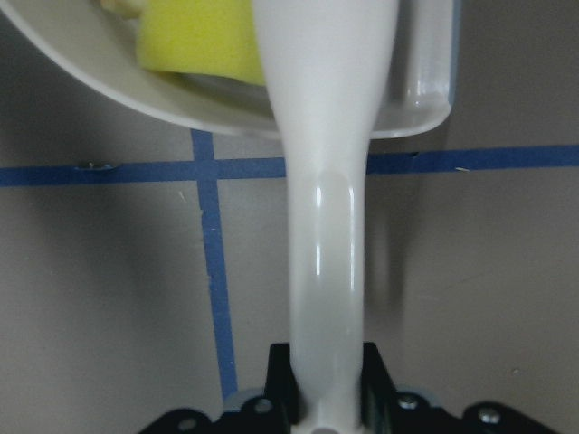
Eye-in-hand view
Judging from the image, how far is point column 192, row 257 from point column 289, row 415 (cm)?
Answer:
10.8
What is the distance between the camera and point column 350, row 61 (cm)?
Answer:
11.8
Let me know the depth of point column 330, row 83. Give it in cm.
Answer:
11.9
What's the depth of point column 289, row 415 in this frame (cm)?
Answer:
13.2
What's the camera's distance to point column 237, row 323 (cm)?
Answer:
23.0
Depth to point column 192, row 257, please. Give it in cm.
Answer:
21.8
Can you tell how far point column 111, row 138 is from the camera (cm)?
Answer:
19.8
